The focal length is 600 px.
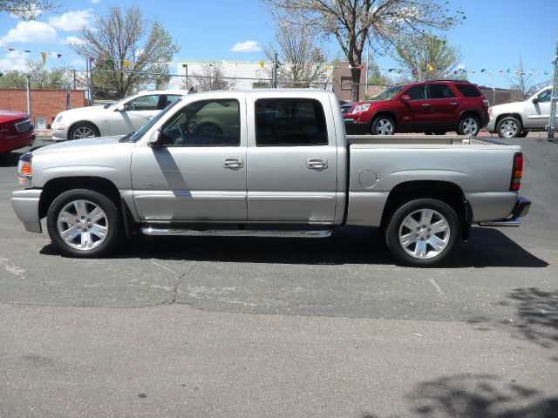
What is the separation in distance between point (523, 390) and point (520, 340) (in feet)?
3.08

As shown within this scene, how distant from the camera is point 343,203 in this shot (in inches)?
261

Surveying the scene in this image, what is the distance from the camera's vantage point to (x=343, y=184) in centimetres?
657

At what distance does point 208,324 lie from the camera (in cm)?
498

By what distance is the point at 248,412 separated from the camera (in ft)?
11.8

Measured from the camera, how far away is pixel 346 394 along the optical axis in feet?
12.5

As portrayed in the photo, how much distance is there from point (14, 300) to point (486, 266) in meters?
5.05

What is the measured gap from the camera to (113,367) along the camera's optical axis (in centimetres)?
413

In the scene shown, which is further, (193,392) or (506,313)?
(506,313)

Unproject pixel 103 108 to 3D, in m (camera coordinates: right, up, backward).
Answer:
(-4.34, 2.49, -14.86)

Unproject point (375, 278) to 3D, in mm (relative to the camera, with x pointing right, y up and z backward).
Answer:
(1018, -732, -6348)

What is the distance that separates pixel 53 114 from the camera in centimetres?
3706

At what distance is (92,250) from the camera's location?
22.2 ft

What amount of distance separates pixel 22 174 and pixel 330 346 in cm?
432

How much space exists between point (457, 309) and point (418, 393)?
69.7 inches

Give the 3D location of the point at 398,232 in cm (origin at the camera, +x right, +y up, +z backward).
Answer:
(133, -26, -670)

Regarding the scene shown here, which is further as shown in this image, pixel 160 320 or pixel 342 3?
pixel 342 3

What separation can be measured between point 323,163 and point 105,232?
2.57m

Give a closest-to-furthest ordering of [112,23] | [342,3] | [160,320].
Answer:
[160,320], [342,3], [112,23]

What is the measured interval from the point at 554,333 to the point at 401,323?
4.07 feet

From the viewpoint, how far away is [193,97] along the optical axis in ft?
22.1

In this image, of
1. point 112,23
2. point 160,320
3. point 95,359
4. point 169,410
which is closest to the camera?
point 169,410

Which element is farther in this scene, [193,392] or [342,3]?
[342,3]
